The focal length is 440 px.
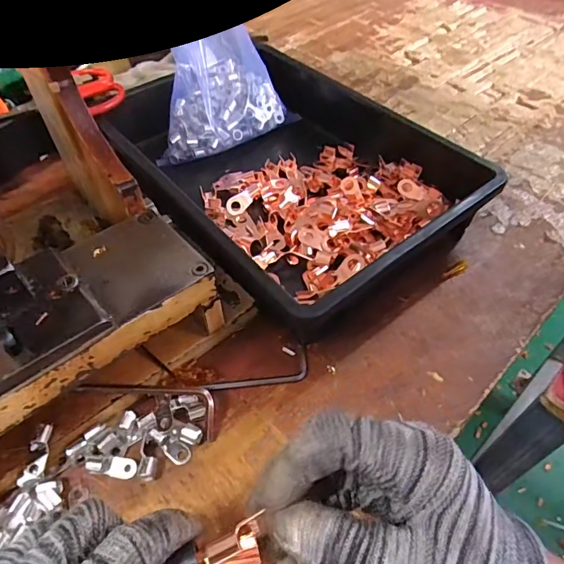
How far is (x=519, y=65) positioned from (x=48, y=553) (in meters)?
0.816

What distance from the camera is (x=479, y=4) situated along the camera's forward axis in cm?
85.6

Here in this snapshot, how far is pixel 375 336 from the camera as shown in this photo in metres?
0.363

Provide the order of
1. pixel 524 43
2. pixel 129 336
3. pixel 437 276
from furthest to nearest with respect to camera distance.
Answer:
pixel 524 43 > pixel 437 276 > pixel 129 336

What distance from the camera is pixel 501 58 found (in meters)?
0.698

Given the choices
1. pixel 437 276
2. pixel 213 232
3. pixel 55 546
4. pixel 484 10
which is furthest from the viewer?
pixel 484 10

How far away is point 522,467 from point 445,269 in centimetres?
22.5

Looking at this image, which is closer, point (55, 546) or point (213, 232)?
point (55, 546)

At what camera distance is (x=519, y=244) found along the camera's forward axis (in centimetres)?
42.5

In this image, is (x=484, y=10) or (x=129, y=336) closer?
(x=129, y=336)

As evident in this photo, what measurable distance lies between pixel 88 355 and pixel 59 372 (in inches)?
0.70

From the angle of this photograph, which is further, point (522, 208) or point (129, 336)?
point (522, 208)

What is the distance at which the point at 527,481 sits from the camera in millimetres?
973

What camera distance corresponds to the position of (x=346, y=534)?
0.564ft

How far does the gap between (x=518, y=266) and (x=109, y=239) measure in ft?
1.164

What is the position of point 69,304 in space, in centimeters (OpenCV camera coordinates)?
(-12.9, 1.4, 26.9)

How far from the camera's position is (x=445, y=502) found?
170 millimetres

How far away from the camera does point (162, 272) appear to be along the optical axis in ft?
0.975

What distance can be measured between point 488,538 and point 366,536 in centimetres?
4.6

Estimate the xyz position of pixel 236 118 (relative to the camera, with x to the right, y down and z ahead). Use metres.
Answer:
(-0.051, -0.184, 0.498)

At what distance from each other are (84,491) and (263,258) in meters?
0.226

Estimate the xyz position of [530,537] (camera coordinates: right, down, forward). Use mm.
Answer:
(104, 107, 186)

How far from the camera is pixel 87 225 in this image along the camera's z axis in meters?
0.417
